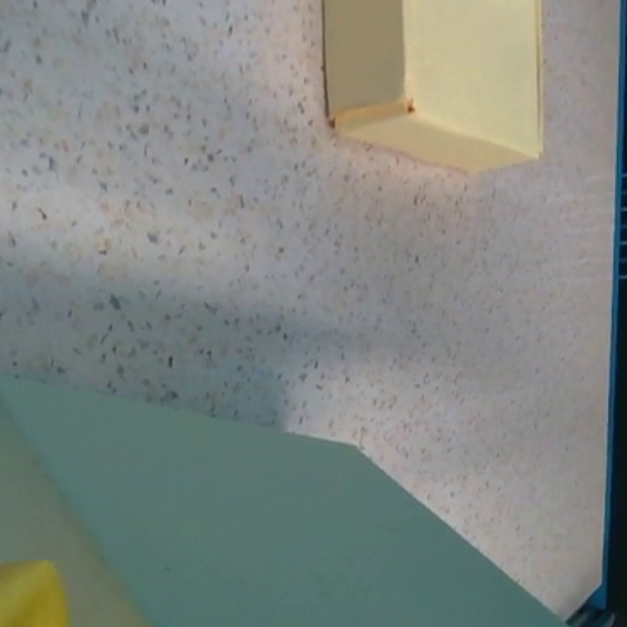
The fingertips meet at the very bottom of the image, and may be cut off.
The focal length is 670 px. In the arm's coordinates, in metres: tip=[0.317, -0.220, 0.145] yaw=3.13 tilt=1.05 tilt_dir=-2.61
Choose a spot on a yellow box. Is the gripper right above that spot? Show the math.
Yellow box: at (434, 26)
Going straight down, the gripper lands at: (162, 549)
Gap right in the image ≈ 0.179 m
Gap up in the image ≈ 0.174 m
Image right, in the arm's axes = (cos(yaw), sin(yaw)) = (cos(3.13), sin(3.13)) = (-1.000, 0.012)
Image up, in the arm's axes = (-sin(yaw), cos(yaw)) = (-0.012, -1.000)
Move = gap right · image right + gap up · image up = 0.179 · (-1.000, 0.012) + 0.174 · (-0.012, -1.000) = (-0.181, -0.172) m
Goal = tip + move = (0.317, -0.220) + (-0.181, -0.172) = (0.136, -0.392) m
Distance to move = √((-0.181)² + (-0.172)²) = 0.250 m
Lined up (within 0.02 m)? 0.250 ≥ 0.02, so no
